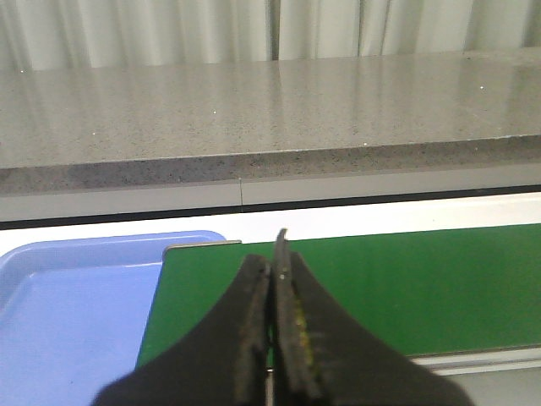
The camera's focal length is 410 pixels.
Depth-wise, which is further back, the spot at column 521, row 285 or the blue tray near column 76, row 313?
the blue tray near column 76, row 313
Depth-wise, which is further back, the spot at column 174, row 334 or the spot at column 136, row 386?
the spot at column 174, row 334
Depth-wise, which is further back, the spot at column 495, row 172 or the spot at column 390, row 30?
the spot at column 390, row 30
Depth-wise, which is further back, the spot at column 149, row 50 or the spot at column 90, row 260?
the spot at column 149, row 50
How much distance lies between the blue tray near column 76, row 313 and the spot at column 174, row 334, point to point?
0.171 meters
how far is it the spot at column 149, row 50 to the spot at column 136, row 386
1.115 meters
